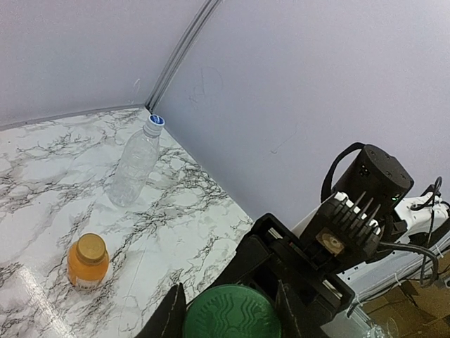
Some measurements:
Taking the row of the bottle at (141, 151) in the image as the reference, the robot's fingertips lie below it.
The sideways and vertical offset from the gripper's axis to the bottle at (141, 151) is 150 millimetres left and 38 millimetres down.
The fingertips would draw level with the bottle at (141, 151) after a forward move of 300 millimetres.
